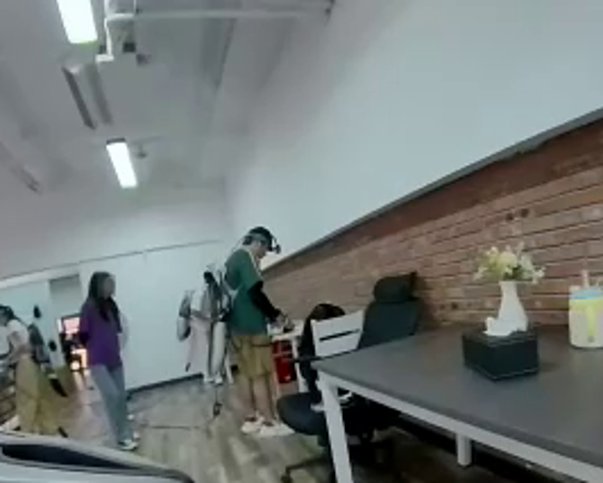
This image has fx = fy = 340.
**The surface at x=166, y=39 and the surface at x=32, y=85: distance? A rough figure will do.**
142 cm.

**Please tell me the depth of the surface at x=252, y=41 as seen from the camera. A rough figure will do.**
286 cm.

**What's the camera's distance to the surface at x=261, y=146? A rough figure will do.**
382 cm.

